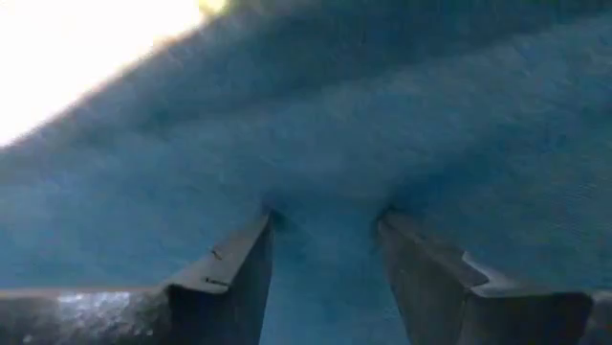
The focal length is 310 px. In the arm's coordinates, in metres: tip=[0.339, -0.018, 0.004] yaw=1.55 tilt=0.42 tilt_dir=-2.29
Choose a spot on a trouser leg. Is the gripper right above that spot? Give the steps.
Trouser leg: at (325, 250)
Going straight down, the gripper lands at: (334, 223)
Error right in the image ~ -0.005 m
Error up in the image ~ -0.011 m
Image right, in the arm's axes = (cos(yaw), sin(yaw)) = (cos(1.55), sin(1.55)) = (0.021, 1.000)
Image up, in the arm's axes = (-sin(yaw), cos(yaw)) = (-1.000, 0.021)
Move = error right * image right + error up * image up = -0.005 * (0.021, 1.000) + (-0.011) * (-1.000, 0.021) = (0.011, -0.005) m
Goal = tip + move = (0.339, -0.018) + (0.011, -0.005) = (0.350, -0.023) m
Distance to move = sqrt(0.011**2 + (-0.005)**2) = 0.012 m
Lined up (within 0.02 m)? 0.012 < 0.02, so yes
